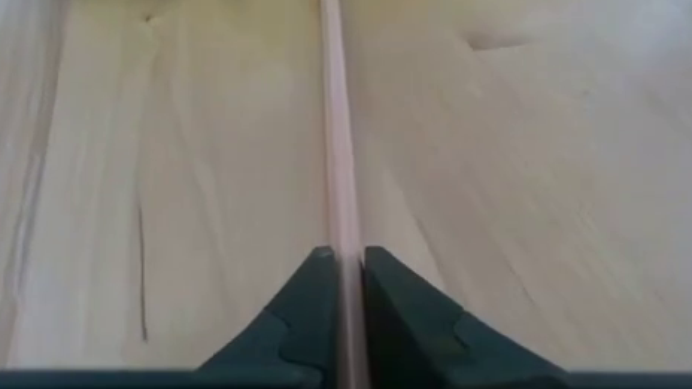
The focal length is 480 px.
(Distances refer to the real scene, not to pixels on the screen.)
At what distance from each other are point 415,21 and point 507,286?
0.336 ft

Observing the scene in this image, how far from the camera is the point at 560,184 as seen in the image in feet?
0.428

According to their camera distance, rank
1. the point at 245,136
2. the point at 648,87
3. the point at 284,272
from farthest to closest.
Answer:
the point at 648,87, the point at 245,136, the point at 284,272

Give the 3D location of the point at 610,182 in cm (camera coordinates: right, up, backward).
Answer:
(6.9, 0.3, -13.2)

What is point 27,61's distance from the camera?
149mm

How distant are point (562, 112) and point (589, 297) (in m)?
0.062

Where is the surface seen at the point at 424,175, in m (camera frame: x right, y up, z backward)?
(0.020, 0.005, -0.127)

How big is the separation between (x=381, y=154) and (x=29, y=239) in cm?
8.9

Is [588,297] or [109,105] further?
[109,105]

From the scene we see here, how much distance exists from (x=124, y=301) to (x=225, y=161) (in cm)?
4.4

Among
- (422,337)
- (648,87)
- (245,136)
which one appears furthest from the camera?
(648,87)

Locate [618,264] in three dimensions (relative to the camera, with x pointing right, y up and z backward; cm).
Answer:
(6.2, -1.6, -11.5)

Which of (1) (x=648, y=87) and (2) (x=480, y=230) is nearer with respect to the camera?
(2) (x=480, y=230)

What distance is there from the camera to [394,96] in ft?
0.477

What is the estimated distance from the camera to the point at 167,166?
124 millimetres

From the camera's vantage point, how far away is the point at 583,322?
0.346 ft

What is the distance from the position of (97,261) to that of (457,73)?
116mm

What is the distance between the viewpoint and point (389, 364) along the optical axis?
0.086 meters

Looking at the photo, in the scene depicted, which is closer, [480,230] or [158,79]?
[480,230]

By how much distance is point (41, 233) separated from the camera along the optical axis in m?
0.108

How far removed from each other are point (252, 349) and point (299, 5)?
0.474 feet

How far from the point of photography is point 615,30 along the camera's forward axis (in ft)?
0.590

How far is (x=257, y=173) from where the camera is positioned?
0.406 ft
